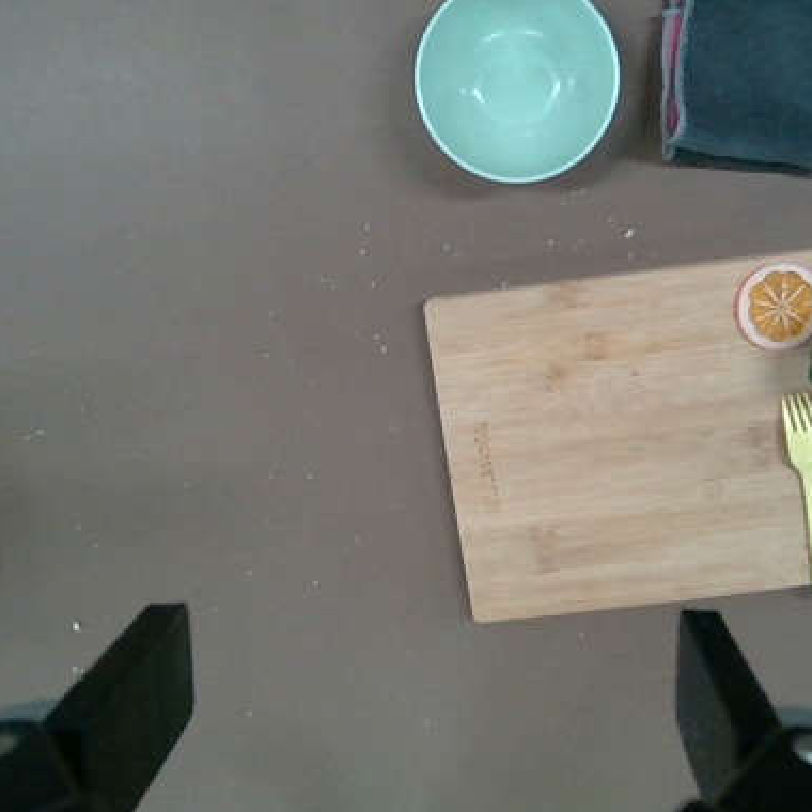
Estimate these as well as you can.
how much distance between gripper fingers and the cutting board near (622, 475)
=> 16.5 in
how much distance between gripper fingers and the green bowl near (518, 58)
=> 16.6 in
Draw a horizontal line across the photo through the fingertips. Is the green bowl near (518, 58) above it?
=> yes
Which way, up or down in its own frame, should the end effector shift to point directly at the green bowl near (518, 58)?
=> up
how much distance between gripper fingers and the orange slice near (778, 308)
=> 16.9 in
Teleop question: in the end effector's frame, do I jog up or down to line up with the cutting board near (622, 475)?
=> down
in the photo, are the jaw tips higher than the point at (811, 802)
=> yes
